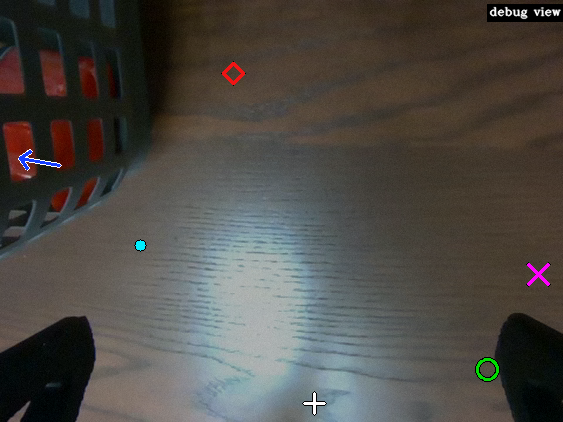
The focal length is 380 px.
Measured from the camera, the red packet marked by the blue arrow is 15.5 cm away.
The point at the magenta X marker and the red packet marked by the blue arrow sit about 27.8 cm from each other.
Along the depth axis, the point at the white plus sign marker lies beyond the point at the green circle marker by 4.0 cm.
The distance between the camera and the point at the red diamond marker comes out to 23.7 cm.
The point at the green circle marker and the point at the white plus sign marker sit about 12.6 cm from each other.
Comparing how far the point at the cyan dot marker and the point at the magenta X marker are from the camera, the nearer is the point at the magenta X marker.
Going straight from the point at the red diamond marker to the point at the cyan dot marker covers 14.4 cm.
